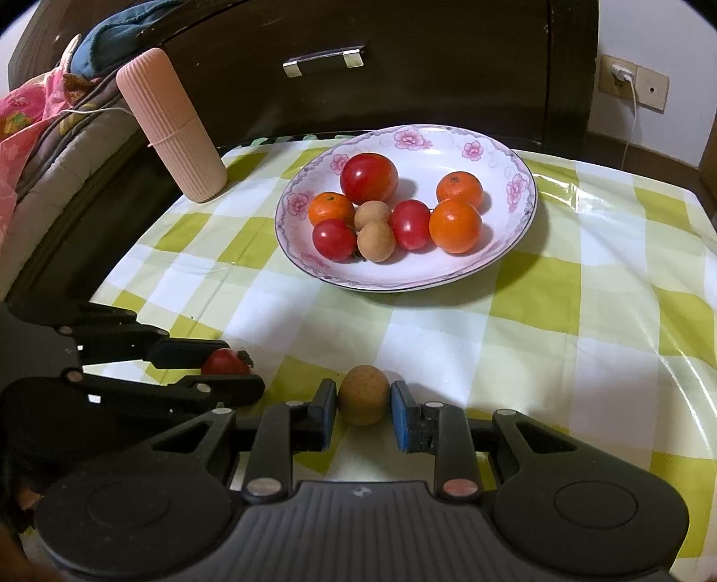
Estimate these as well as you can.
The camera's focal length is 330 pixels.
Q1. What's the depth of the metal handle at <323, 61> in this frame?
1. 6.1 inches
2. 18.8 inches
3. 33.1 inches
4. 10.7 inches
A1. 4

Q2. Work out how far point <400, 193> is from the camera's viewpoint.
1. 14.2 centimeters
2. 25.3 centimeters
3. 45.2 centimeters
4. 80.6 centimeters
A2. 2

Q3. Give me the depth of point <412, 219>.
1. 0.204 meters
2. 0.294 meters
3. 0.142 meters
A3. 1

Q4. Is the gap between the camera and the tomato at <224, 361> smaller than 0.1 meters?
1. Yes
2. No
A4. 2

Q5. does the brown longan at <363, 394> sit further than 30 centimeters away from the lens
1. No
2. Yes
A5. 1

